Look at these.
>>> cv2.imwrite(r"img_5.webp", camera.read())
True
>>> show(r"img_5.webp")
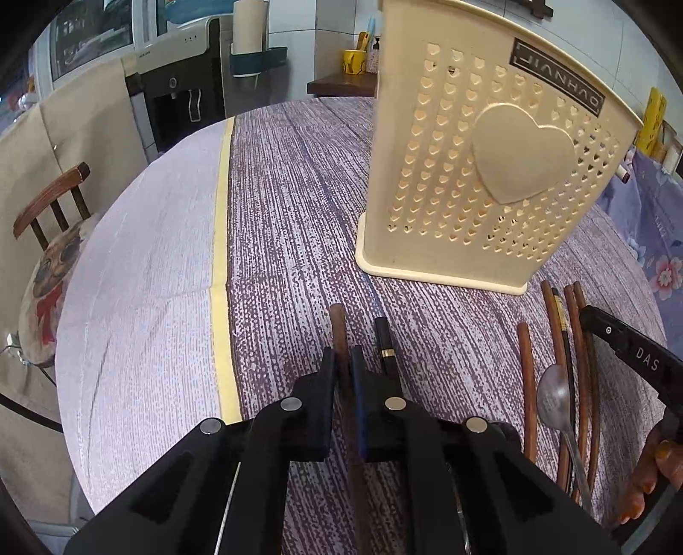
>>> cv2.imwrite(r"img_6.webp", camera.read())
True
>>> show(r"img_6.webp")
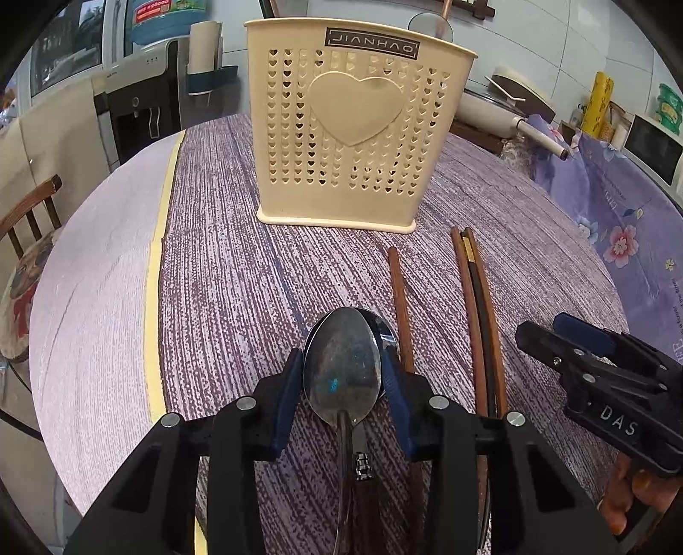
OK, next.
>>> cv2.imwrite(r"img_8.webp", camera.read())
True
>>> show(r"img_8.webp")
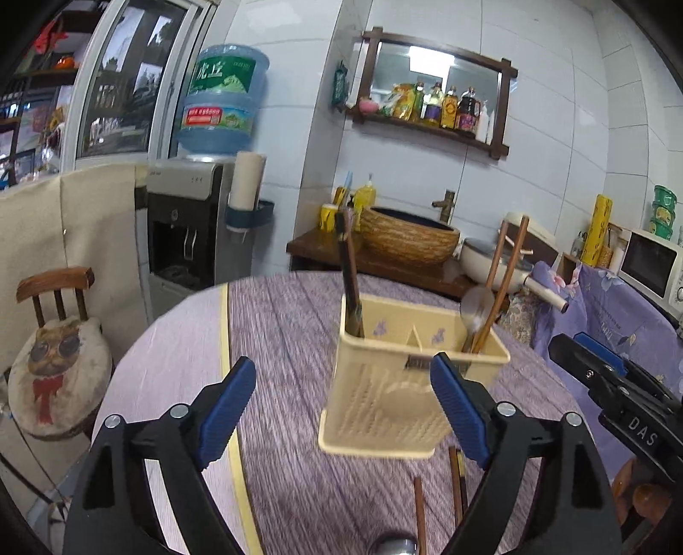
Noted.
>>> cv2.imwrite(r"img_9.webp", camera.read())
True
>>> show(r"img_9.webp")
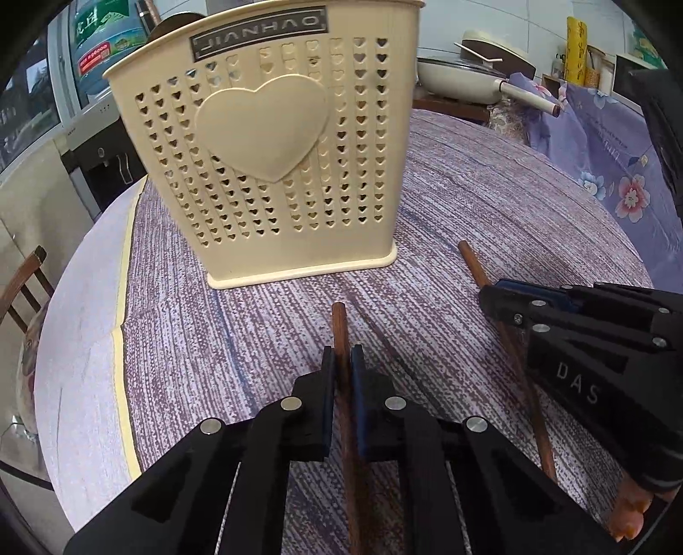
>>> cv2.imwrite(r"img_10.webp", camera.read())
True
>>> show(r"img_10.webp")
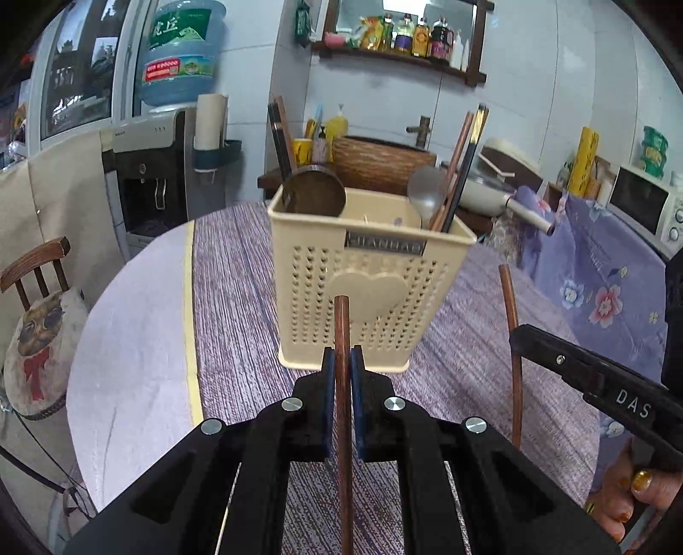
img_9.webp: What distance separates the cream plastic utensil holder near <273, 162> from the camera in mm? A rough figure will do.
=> 104mm
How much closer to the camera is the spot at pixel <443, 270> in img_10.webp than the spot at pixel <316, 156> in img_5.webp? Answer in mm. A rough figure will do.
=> 80mm
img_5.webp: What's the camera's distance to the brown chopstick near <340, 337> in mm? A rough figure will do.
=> 134mm
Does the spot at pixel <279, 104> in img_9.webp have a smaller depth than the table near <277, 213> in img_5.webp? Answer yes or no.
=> yes
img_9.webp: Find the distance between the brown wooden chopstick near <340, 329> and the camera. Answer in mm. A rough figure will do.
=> 135mm
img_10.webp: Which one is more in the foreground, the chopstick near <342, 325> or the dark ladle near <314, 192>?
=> the chopstick
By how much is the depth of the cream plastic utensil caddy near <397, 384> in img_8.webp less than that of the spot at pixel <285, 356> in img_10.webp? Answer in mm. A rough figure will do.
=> 52mm
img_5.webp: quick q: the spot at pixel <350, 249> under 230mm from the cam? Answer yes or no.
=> yes
